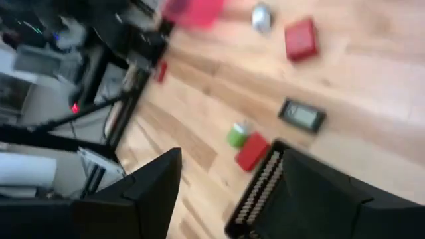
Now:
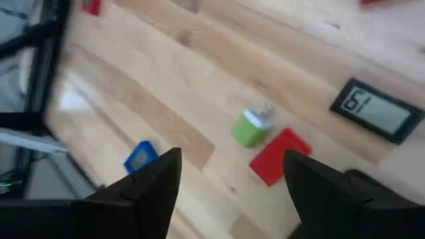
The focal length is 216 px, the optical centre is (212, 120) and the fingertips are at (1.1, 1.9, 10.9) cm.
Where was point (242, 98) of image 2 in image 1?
[235, 119]
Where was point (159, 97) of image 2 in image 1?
[187, 126]
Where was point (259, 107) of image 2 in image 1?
[242, 122]
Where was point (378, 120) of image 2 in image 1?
[302, 120]
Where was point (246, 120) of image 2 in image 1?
[234, 129]
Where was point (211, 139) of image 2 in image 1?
[215, 149]
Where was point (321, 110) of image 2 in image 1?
[276, 120]
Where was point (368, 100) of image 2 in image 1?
[297, 109]
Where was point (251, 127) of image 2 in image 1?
[237, 133]
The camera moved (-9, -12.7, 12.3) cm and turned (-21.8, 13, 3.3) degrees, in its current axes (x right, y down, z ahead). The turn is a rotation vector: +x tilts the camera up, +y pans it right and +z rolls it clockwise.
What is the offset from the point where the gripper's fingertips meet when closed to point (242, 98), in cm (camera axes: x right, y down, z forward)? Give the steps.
Same point in image 1: (235, 119)
Lens distortion: small
Corrected for the turn = (235, 119) rotated by (21.8, -13, -3.3) degrees = (182, 32)
Shift in y = 32 - 98 = -66 px
Pixels from centre = 32 - 120 = -88 px
Depth = (focal length × move down - pixels from centre × move ahead) / shift = (216 × (-12.7) - (-88) × 12.3) / (-66) = (-2743.2 - (-1082.4)) / (-66) = -1660.8 / (-66) = 25.2 cm
Right of the camera = (x - centre x) × depth / focal length = (242 - 212) × 25.2 / 216 = 3.5 cm
Down from the camera = (y - centre y) × depth / focal length = (98 - 120) × 25.2 / 216 = -2.6 cm
Offset = (right, down, depth) - fingertips = (3.5, -2.6, 25.2) - (1.1, 1.9, 10.9) = (2.4, -4.5, 14.3) cm
Between the fingers? no
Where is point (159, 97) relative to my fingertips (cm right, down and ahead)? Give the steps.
Same point in image 1: (187, 126)
Lens distortion: small
Corrected for the turn = (187, 126) rotated by (21.8, -13, -3.3) degrees = (129, 41)
Shift in y = 41 - 97 = -56 px
Pixels from centre = 41 - 120 = -79 px
Depth = (focal length × move down - pixels from centre × move ahead) / shift = (216 × (-12.7) - (-79) × 12.3) / (-56) = (-2743.2 - (-971.7)) / (-56) = -1771.5 / (-56) = 31.6 cm
Right of the camera = (x - centre x) × depth / focal length = (159 - 212) × 31.6 / 216 = -7.8 cm
Down from the camera = (y - centre y) × depth / focal length = (97 - 120) × 31.6 / 216 = -3.4 cm
Offset = (right, down, depth) - fingertips = (-7.8, -3.4, 31.6) - (1.1, 1.9, 10.9) = (-8.9, -5.3, 20.7) cm
Between the fingers? no
